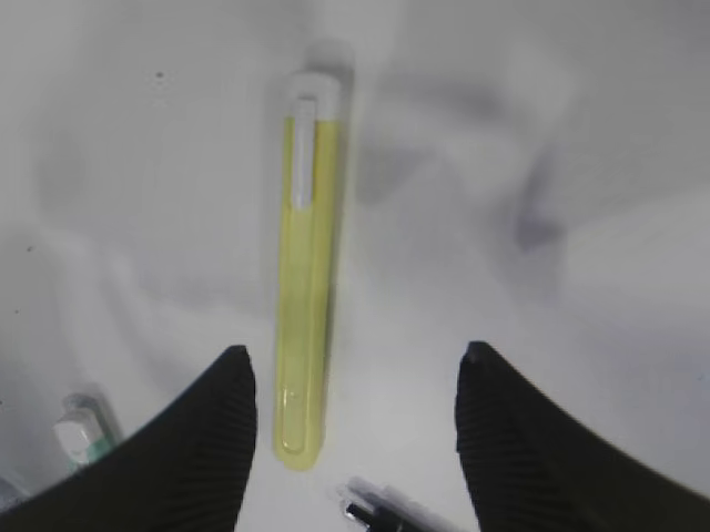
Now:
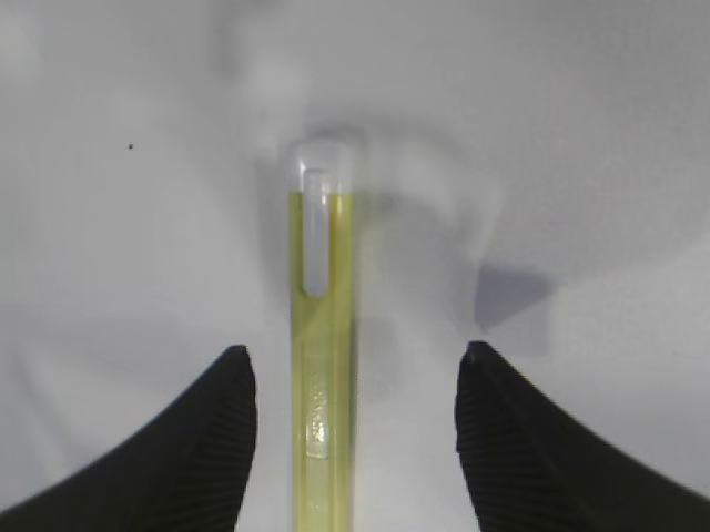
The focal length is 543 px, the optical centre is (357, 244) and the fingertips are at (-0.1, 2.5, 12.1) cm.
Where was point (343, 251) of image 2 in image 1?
[325, 172]
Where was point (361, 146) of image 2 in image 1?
[347, 78]
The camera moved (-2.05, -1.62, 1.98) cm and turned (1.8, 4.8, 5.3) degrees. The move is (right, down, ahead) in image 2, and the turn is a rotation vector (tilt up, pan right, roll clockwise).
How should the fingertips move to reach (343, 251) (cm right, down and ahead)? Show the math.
In image 1: (325, 172)
Lens distortion: small
Corrected for the turn = (325, 172) rotated by (-1.8, -4.8, -5.3) degrees = (273, 194)
Parallax in x = 273 - 343 = -70 px
Pixels from centre = 273 - 357 = -84 px
Depth = (focal length * move right - pixels from centre * move ahead) / parallax = (543 * (-2.05) - (-84) * 1.98) / (-70) = (-1113.15 - (-166.32)) / (-70) = -946.83 / (-70) = 13.5 cm
Right of the camera = (x - centre x) * depth / focal length = (343 - 357) * 13.5 / 543 = -0.3 cm
Down from the camera = (y - centre y) * depth / focal length = (251 - 244) * 13.5 / 543 = 0.2 cm
Offset = (right, down, depth) - fingertips = (-0.3, 0.2, 13.5) - (-0.1, 2.5, 12.1) = (-0.2, -2.3, 1.4) cm
If I closed now, would that point be between the fingertips? no
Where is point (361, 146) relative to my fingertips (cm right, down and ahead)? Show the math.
In image 1: (347, 78)
Lens distortion: small
Corrected for the turn = (347, 78) rotated by (-1.8, -4.8, -5.3) degrees = (287, 99)
Parallax in x = 287 - 361 = -74 px
Pixels from centre = 287 - 357 = -70 px
Depth = (focal length * move right - pixels from centre * move ahead) / parallax = (543 * (-2.05) - (-70) * 1.98) / (-74) = (-1113.15 - (-138.6)) / (-74) = -974.55 / (-74) = 13.2 cm
Right of the camera = (x - centre x) * depth / focal length = (361 - 357) * 13.2 / 543 = 0.1 cm
Down from the camera = (y - centre y) * depth / focal length = (146 - 244) * 13.2 / 543 = -2.4 cm
Offset = (right, down, depth) - fingertips = (0.1, -2.4, 13.2) - (-0.1, 2.5, 12.1) = (0.2, -4.9, 1.1) cm
If I closed now, would that point be between the fingertips? no
